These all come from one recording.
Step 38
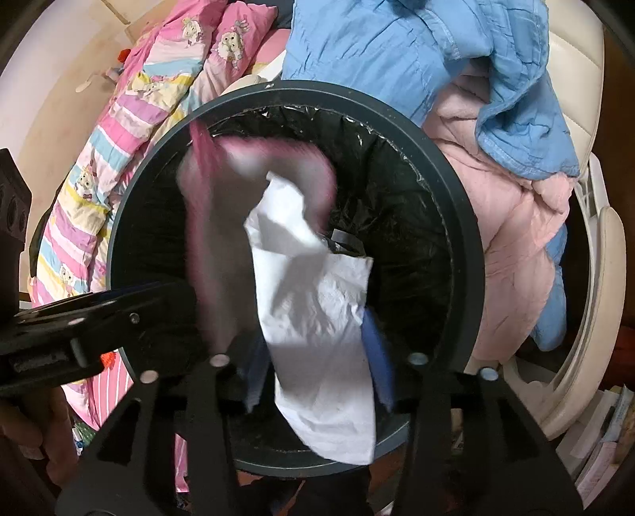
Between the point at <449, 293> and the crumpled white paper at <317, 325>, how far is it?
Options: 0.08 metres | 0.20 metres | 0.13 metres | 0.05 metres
0.08 metres
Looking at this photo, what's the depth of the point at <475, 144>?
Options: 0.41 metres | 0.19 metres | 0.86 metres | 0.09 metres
0.19 metres
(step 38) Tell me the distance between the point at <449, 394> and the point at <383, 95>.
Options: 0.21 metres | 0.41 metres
0.21 metres
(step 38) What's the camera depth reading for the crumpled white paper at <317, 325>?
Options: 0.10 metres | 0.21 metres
0.10 metres
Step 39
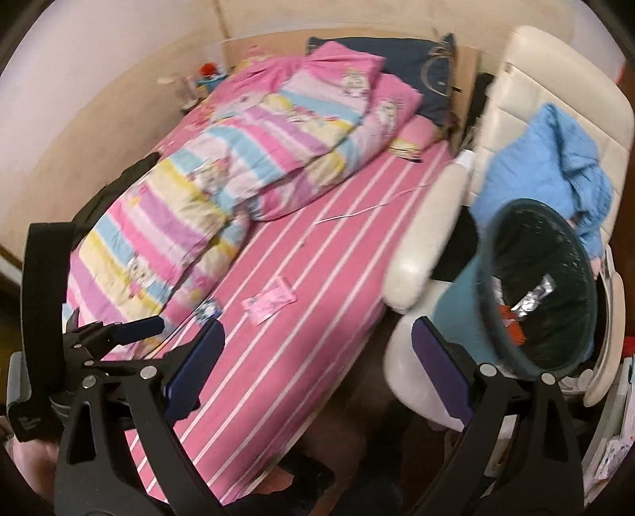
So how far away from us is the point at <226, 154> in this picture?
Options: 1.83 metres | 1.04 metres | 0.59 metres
0.59 metres
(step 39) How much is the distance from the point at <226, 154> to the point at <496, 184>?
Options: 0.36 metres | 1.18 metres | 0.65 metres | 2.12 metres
0.65 metres
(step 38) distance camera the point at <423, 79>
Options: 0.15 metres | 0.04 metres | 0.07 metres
0.15 metres
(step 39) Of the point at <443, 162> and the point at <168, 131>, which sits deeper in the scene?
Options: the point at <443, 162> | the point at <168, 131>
the point at <168, 131>
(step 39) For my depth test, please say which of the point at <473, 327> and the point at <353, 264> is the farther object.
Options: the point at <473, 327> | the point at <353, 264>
the point at <353, 264>
